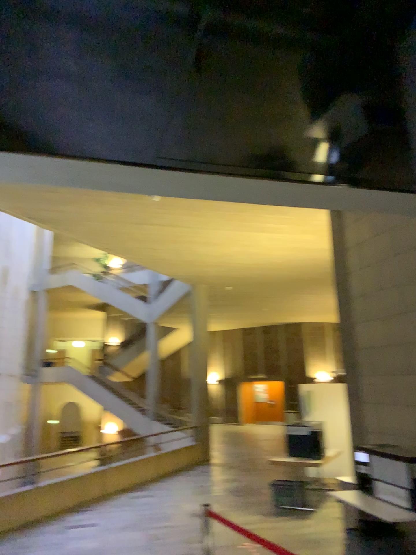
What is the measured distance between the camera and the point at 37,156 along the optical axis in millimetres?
2082

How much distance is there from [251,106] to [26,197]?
1.38m

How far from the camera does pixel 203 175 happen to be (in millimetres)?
2334

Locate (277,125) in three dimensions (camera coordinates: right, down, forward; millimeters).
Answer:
(284, -589, 1861)

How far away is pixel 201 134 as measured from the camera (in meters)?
1.97

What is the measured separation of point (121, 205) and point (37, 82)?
1.06 meters

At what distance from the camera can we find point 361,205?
255 centimetres

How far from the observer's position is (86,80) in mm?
1552

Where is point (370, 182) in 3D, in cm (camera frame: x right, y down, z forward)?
(88, -48, 246)

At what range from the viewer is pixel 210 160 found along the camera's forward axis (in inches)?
87.1

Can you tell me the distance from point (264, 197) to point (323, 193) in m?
0.32

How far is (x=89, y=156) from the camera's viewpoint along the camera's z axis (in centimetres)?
208

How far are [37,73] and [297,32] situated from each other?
0.84 m

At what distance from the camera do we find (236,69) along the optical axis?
60.5 inches

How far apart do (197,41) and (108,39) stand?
10.6 inches

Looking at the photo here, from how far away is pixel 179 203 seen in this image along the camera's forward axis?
2.59 meters

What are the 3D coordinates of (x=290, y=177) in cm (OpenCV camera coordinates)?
(43, -48, 237)
